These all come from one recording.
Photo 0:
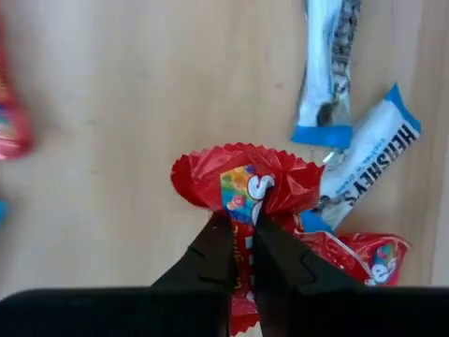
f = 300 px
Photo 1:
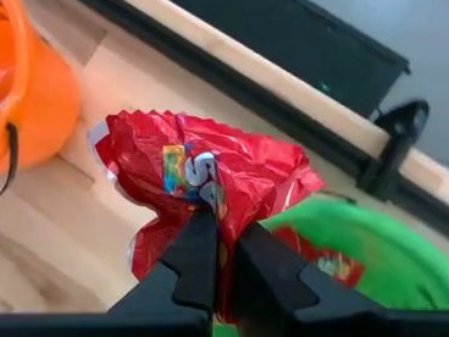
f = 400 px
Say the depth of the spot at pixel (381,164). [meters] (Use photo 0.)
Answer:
About 0.168 meters.
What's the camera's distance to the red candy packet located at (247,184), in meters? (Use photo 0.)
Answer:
About 0.098 meters.
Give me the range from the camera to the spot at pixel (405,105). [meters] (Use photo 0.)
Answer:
About 0.176 meters.
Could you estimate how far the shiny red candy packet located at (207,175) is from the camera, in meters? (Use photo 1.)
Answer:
About 0.102 meters.
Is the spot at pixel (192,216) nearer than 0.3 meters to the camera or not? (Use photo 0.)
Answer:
Yep.
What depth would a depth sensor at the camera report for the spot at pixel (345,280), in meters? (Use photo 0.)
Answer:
About 0.062 meters.
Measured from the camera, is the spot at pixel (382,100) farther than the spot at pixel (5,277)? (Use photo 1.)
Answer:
Yep.
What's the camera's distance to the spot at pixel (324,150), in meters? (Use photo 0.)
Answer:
About 0.171 meters.
